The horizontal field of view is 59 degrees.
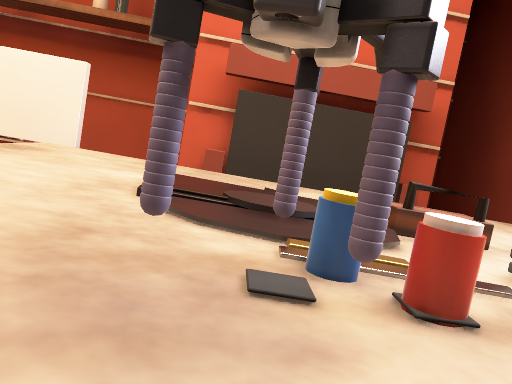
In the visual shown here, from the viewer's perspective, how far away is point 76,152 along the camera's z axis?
1.048m

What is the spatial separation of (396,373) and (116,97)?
7.918 feet

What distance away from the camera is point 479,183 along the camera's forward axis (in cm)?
209.2

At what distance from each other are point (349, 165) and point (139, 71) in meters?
1.446

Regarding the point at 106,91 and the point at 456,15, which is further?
the point at 106,91

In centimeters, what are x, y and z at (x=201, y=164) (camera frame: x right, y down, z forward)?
(-18.3, -9.2, 152.1)

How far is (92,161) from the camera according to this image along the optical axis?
91.4 centimetres

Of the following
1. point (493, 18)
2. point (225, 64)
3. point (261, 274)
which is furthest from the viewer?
point (493, 18)

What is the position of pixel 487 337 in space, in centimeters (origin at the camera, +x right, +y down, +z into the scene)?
(14.7, 9.2, 28.8)

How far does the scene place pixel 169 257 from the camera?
1.107ft

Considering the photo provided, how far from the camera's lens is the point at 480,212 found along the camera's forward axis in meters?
0.663

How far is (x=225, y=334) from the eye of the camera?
22.3 cm

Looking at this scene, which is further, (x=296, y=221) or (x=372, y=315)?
(x=296, y=221)

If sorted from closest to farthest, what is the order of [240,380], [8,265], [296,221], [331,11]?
[240,380] < [331,11] < [8,265] < [296,221]

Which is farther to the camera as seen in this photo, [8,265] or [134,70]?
[134,70]

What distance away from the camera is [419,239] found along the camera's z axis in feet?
1.007

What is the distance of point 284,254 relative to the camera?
1.303 feet

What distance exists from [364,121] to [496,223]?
0.487 metres

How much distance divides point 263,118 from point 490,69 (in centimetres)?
137.8

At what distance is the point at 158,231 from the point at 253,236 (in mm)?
102

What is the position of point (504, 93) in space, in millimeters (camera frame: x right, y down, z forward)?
(1108, -439, 2017)

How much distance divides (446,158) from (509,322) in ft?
7.571

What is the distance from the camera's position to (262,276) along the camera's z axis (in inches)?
12.37
